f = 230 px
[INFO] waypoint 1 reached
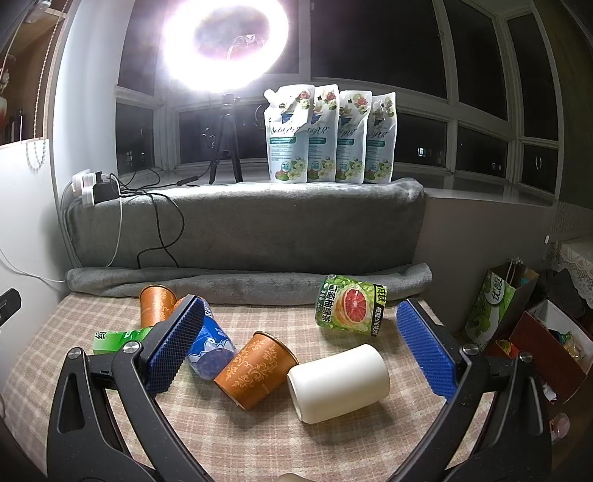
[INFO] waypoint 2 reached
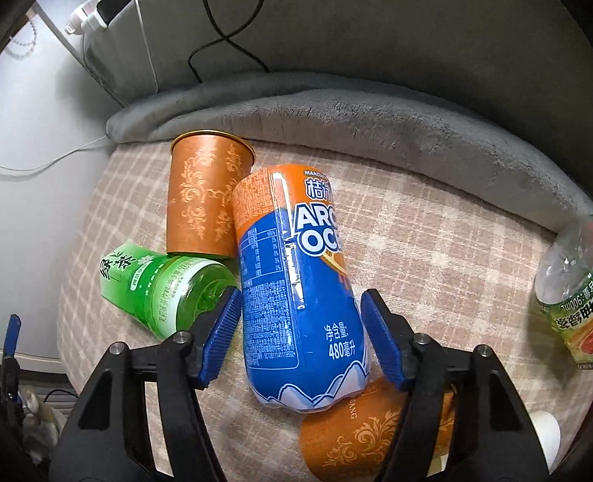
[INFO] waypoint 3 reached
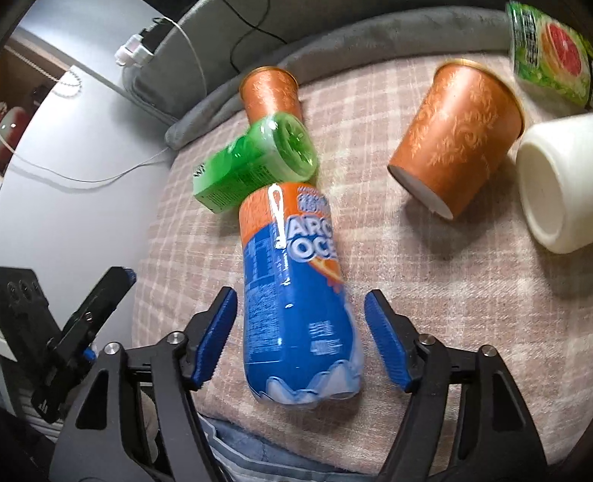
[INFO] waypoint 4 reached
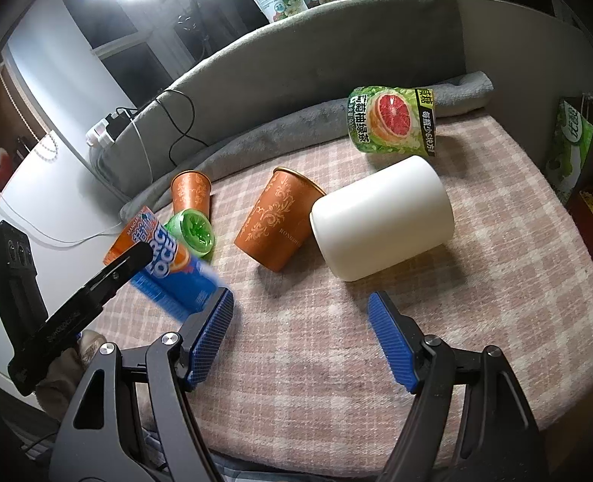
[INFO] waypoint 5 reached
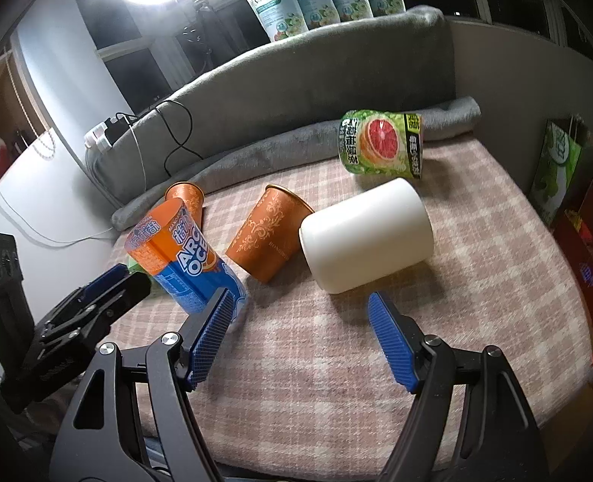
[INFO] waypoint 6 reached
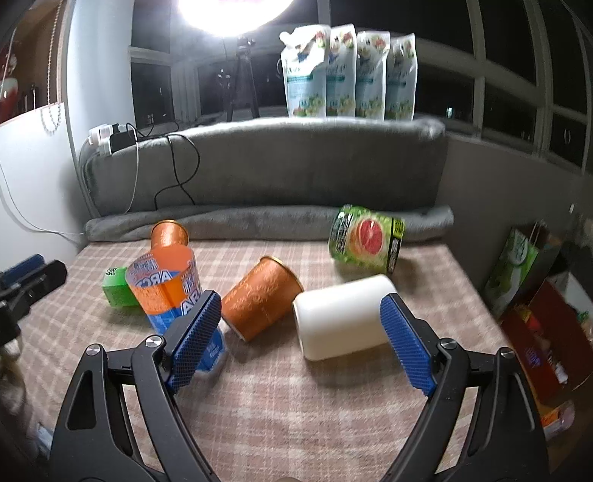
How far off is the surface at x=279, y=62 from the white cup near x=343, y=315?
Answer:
~45.6 in
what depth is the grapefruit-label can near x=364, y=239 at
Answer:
~11.5 in
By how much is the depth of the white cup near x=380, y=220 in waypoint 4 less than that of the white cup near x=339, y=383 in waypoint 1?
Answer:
2.0 in
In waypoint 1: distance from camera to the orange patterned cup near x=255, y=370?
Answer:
~8.7 in
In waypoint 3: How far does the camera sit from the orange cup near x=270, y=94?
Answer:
~7.9 in
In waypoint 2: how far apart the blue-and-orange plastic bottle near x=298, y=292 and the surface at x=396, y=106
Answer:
~5.4 in
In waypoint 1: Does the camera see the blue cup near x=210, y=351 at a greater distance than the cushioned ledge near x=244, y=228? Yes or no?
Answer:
No
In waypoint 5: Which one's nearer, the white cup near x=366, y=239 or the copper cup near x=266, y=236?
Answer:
The white cup
